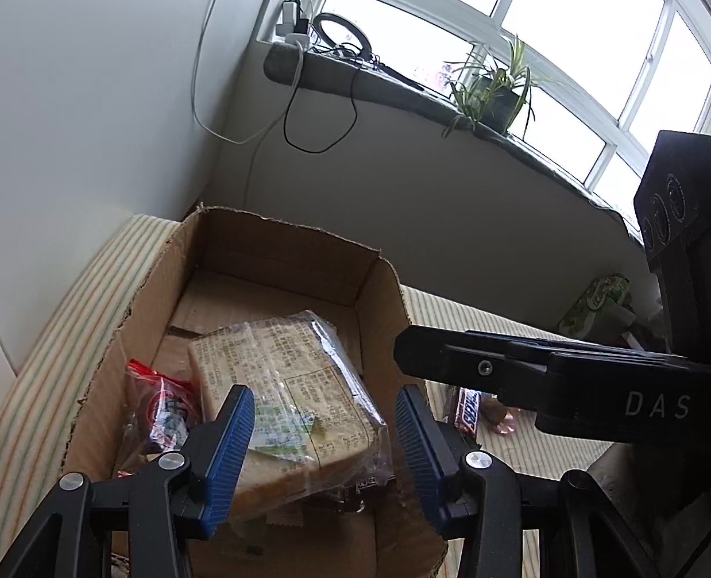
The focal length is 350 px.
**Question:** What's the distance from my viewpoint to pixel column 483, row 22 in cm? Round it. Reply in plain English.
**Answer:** Maybe 107cm.

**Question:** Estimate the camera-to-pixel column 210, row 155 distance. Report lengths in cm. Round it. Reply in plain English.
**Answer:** Pixel column 210, row 155 sits about 59cm away.

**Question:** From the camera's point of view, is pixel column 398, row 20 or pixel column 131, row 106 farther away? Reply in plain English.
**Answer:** Pixel column 398, row 20.

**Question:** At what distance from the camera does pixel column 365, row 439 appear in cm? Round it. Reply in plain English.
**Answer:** The depth is 16cm.

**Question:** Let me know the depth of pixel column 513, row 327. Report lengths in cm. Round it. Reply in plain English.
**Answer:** The camera is 44cm from pixel column 513, row 327.

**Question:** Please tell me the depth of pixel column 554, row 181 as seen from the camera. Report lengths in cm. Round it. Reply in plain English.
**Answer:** Depth: 73cm.

